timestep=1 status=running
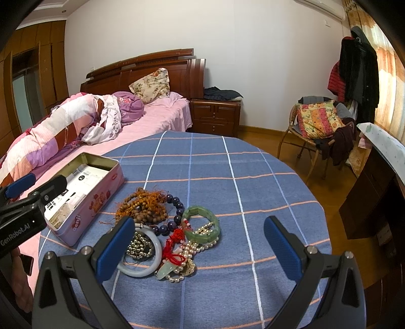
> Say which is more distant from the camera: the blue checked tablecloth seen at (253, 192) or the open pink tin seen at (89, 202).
The blue checked tablecloth is the more distant one.
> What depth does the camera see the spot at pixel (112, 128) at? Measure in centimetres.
About 84.2 cm from the camera.
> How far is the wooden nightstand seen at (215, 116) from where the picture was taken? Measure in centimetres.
It's roughly 154.3 cm from the lens.
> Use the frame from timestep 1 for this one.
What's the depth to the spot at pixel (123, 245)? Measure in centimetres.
I'd estimate 8.4 cm.
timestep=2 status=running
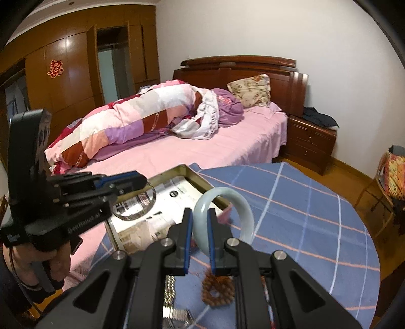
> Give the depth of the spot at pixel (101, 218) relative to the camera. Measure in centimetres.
The camera is 10.8 cm from the spot at pixel (101, 218).
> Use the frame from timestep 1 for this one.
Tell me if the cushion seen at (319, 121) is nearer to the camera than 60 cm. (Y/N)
N
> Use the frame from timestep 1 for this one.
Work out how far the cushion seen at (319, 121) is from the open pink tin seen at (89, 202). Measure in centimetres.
The distance is about 143.9 cm.
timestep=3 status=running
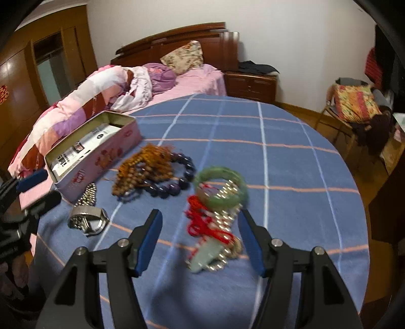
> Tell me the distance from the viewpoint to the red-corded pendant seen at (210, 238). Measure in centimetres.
Approximately 13.5 cm.
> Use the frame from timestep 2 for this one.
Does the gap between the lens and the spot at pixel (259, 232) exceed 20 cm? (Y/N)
Y
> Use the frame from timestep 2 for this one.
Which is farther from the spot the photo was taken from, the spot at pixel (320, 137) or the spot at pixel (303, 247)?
The spot at pixel (320, 137) is deeper.
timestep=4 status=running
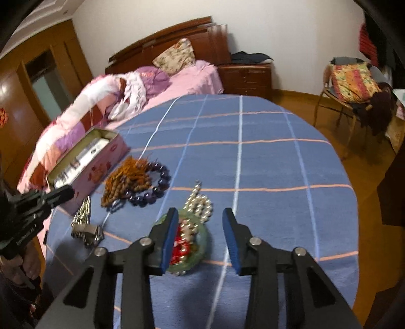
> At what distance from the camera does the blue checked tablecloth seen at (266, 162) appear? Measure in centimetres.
Depth: 20.1 cm.
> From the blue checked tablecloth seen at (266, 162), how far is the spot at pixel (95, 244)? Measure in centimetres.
27.9 cm or so.
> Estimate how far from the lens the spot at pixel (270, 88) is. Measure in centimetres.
The spot at pixel (270, 88) sits about 121.8 cm away.
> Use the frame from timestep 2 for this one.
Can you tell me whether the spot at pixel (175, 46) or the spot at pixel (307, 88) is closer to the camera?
Closer: the spot at pixel (307, 88)
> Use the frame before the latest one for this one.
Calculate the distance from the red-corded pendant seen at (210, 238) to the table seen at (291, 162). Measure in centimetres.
Approximately 16.5 cm.
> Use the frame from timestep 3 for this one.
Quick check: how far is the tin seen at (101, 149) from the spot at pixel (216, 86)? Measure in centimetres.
It's about 127.5 cm.
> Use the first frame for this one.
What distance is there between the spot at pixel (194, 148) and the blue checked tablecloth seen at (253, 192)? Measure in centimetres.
About 19.6 cm, straight-line.
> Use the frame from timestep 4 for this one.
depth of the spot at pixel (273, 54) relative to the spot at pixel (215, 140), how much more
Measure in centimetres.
Around 93.6 cm deeper.
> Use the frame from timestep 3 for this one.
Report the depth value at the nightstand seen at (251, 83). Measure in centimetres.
Somewhere near 127.2 cm.
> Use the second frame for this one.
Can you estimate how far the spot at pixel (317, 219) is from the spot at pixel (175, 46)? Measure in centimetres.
Estimated: 303.5 cm.
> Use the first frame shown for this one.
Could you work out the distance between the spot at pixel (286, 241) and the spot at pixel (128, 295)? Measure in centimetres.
My estimate is 19.3 cm.
